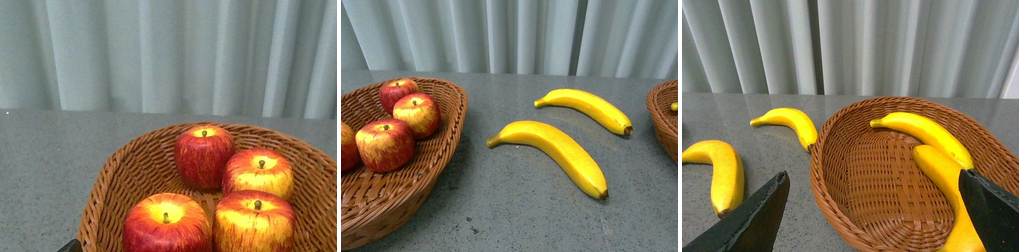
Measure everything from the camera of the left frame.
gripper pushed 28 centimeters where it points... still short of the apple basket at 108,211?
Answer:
Nope
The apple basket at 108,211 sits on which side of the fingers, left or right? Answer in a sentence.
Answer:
Relative to the gripper, the apple basket at 108,211 is on the left.
